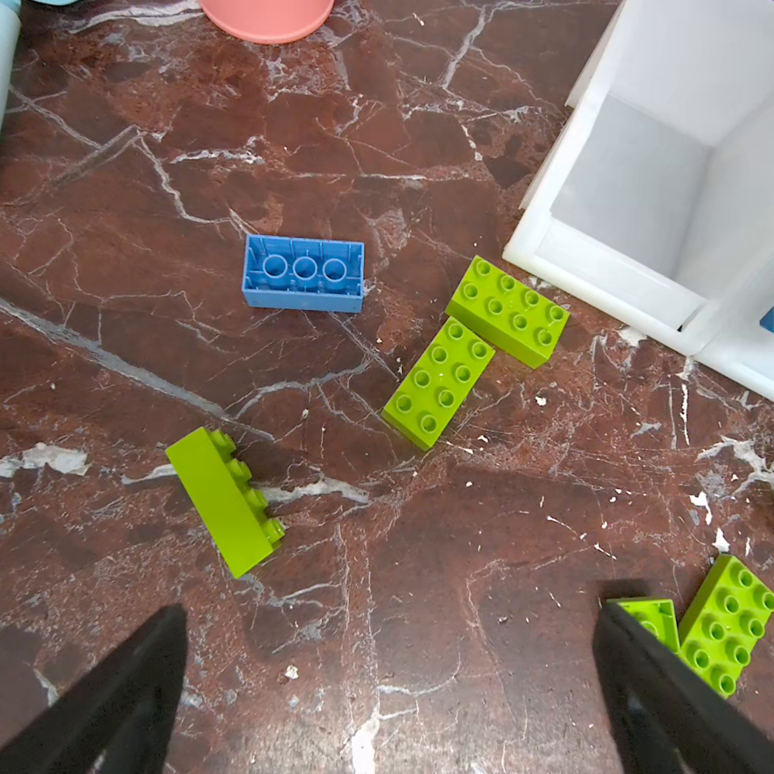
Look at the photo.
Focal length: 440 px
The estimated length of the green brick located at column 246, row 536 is 0.063 meters.
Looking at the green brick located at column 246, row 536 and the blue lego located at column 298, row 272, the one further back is the blue lego.
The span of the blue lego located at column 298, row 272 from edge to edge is 0.038 meters.
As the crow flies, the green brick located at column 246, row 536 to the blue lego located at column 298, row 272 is 0.134 meters.
